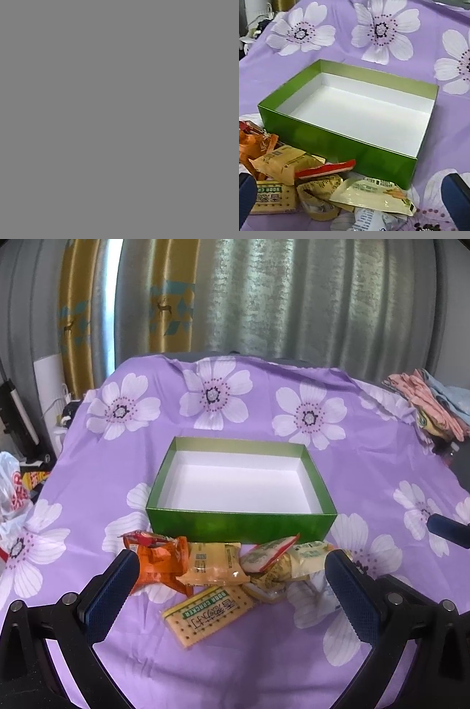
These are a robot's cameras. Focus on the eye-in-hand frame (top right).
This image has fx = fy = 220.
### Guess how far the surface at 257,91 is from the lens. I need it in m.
Roughly 0.494 m.

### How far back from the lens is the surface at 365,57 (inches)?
It's 26.7 in away.

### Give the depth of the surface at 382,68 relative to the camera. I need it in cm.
It's 62.3 cm away.

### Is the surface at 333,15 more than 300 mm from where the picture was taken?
Yes

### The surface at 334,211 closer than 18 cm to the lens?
No

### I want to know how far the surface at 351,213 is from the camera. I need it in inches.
10.6 in from the camera.

